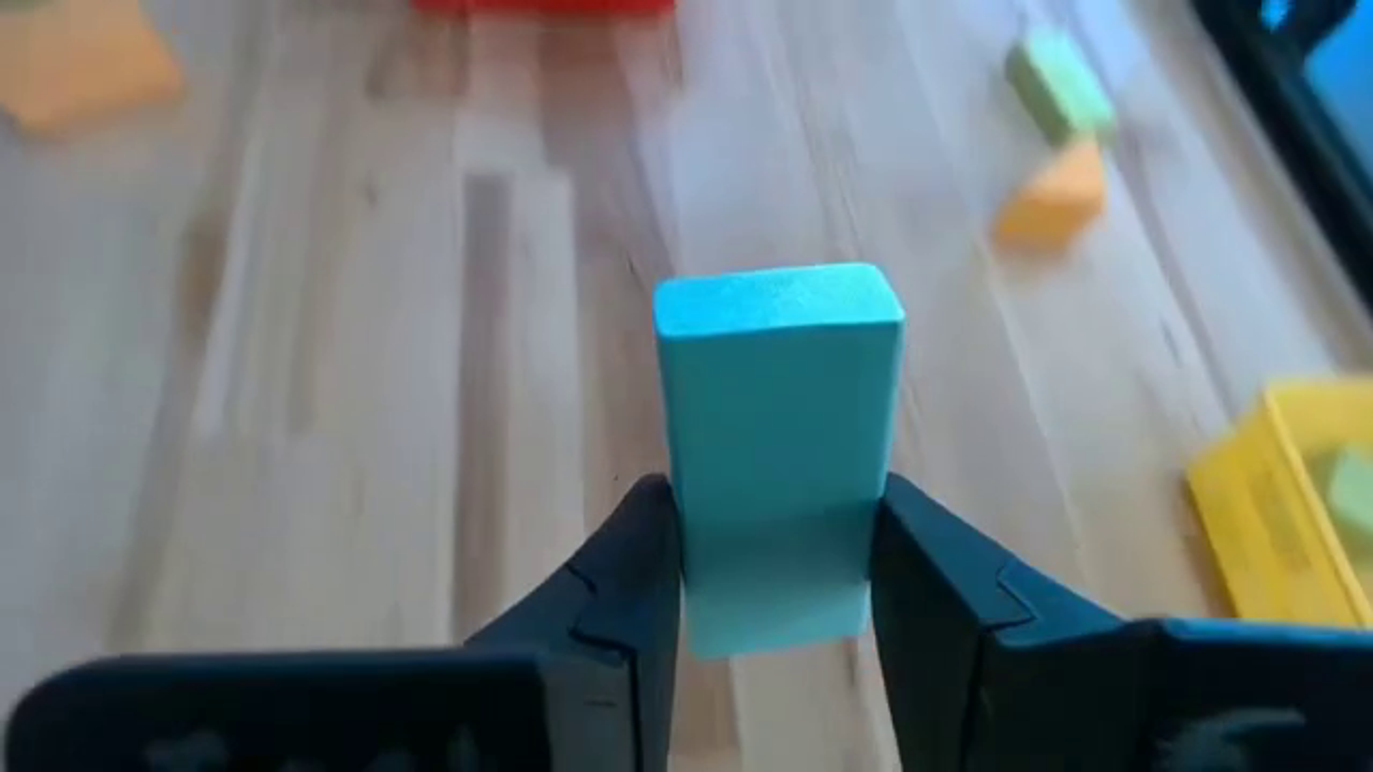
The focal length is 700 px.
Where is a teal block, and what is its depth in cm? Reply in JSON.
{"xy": [779, 339], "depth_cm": 8.0}
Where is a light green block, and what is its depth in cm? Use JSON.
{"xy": [1056, 82], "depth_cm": 34.9}
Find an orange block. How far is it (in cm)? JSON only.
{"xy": [1056, 204], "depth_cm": 30.1}
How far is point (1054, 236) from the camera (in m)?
0.318
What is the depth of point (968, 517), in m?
0.260
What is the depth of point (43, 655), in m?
0.205
